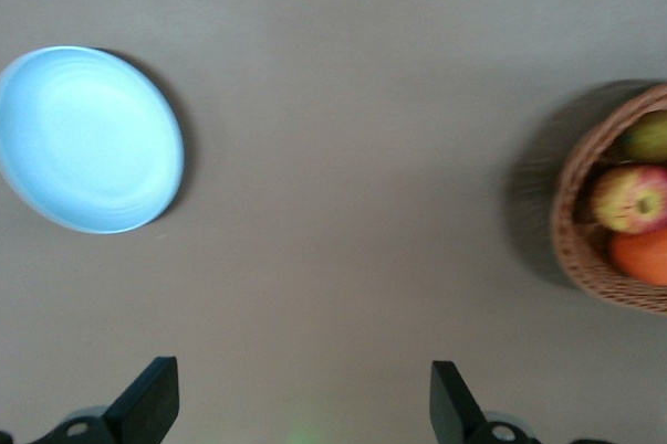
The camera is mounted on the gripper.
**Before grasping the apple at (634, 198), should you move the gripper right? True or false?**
true

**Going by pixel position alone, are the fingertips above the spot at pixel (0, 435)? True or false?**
true

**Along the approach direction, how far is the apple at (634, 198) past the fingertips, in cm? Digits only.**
24.6

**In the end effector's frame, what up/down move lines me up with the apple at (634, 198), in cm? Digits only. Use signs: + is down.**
-6.5

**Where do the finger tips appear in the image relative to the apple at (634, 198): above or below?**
below

